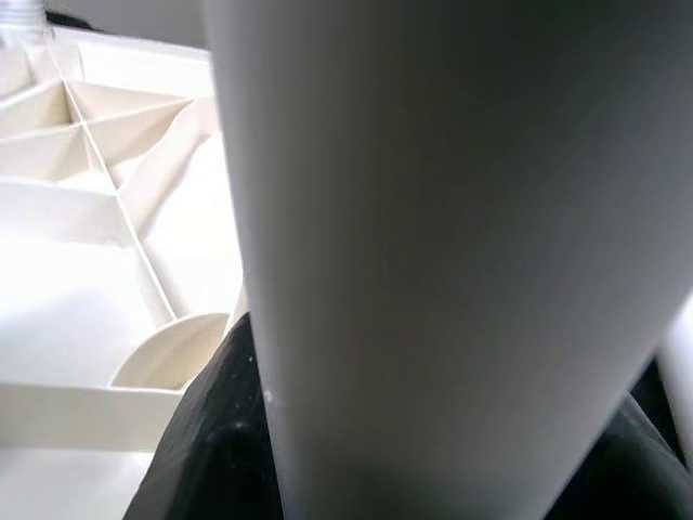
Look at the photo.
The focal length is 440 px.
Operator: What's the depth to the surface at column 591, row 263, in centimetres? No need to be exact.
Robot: I'd say 5 cm.
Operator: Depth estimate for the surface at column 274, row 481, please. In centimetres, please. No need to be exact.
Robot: 6 cm or so.
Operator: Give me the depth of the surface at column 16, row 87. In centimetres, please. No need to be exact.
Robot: I'd estimate 36 cm.
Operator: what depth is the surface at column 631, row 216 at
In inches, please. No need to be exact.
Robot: About 2 in.
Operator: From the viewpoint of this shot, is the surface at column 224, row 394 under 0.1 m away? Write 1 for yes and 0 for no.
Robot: 1
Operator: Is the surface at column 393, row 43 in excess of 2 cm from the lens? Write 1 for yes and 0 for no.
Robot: 1
